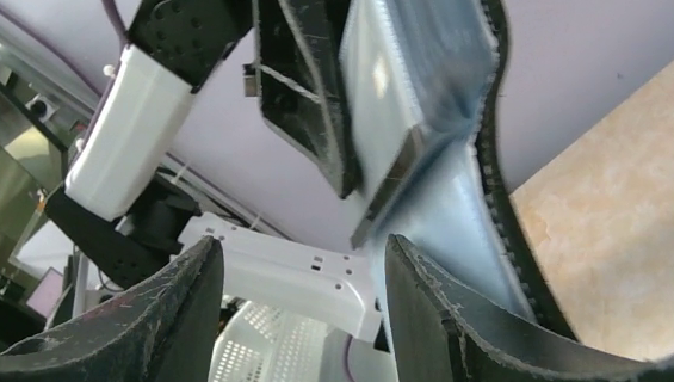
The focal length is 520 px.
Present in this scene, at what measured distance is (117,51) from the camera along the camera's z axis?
71.5cm

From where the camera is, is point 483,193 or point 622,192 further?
point 622,192

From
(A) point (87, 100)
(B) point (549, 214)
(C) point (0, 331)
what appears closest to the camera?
(B) point (549, 214)

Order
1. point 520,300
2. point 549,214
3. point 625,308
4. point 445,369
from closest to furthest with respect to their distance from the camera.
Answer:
point 445,369 → point 520,300 → point 625,308 → point 549,214

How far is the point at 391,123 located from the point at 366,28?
0.028 meters

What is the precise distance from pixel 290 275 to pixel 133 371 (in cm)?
38.8

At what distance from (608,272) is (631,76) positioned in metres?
0.297

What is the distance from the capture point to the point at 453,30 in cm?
12.3

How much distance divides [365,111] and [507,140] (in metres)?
0.612

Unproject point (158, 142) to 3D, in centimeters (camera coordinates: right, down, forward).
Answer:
(-13.6, -3.7, 38.6)

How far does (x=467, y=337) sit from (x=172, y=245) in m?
0.419

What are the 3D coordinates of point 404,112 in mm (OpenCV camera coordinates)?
(16, -19, 126)

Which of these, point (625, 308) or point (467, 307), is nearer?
point (467, 307)

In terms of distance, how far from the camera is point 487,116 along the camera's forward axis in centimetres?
12.1

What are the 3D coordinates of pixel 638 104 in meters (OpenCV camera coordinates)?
(0.336, -0.097, 0.580)

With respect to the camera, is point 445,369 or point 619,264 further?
point 619,264

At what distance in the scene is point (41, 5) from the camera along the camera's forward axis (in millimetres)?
691

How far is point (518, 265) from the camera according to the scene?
112mm

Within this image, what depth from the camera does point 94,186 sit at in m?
0.416

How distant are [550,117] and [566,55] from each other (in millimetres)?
85

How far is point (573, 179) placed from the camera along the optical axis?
601 mm

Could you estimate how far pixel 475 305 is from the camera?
0.309ft

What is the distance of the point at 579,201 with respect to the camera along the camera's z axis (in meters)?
0.568
